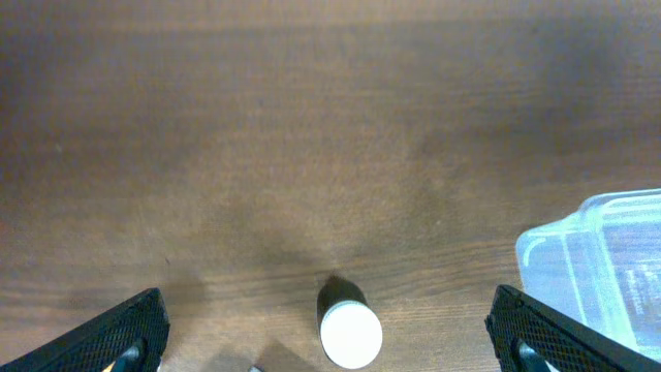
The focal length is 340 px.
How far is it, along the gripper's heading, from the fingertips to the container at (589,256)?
About 163 millimeters.

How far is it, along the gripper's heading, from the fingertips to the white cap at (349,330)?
About 46 millimeters.

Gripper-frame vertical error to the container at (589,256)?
109 millimeters down.

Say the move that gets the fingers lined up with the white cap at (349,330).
10 millimeters right, then 63 millimeters down.

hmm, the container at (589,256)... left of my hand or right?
Right.

